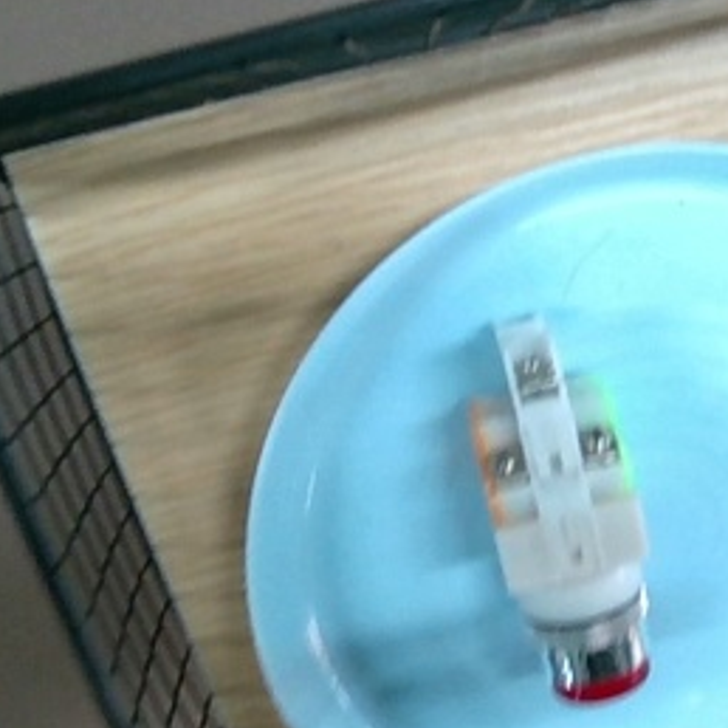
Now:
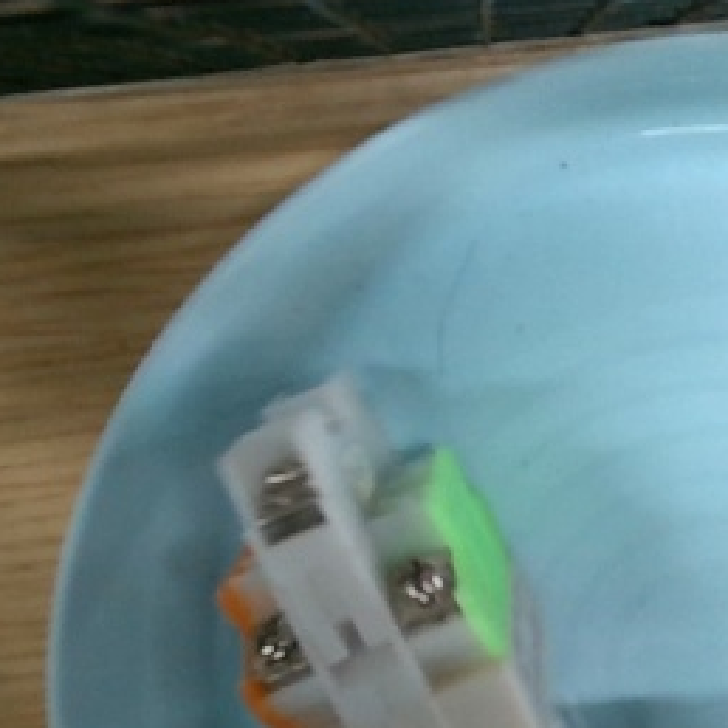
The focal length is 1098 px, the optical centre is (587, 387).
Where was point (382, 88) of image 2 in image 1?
[487, 58]
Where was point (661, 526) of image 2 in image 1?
[696, 323]
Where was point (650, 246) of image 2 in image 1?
[667, 138]
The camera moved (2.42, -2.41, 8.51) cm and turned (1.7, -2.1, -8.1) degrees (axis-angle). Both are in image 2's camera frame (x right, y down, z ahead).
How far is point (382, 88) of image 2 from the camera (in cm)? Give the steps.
Match in image 1: (487, 58)
Lens distortion: small
Without the rotation = (487, 58) rotated by (-1.7, 2.1, 8.1) degrees = (573, 86)
Parallax in x = 573 - 382 = 191 px
Pixels from centre = 573 - 587 = -14 px
Depth = (focal length * move right - pixels from centre * move ahead) / parallax = (1098 * 2.42 - (-14) * 8.51) / 191 = (2657.16 - (-119.14)) / 191 = 2776.3 / 191 = 14.5 cm
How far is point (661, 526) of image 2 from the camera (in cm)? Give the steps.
Match in image 1: (696, 323)
Lens distortion: small
Without the rotation = (696, 323) rotated by (-1.7, 2.1, 8.1) degrees = (742, 374)
Parallax in y = 374 - 526 = -152 px
Pixels from centre = 374 - 387 = -13 px
Depth = (focal length * move down - pixels from centre * move ahead) / parallax = (1098 * (-2.41) - (-13) * 8.51) / (-152) = (-2646.18 - (-110.63)) / (-152) = -2535.55 / (-152) = 16.7 cm
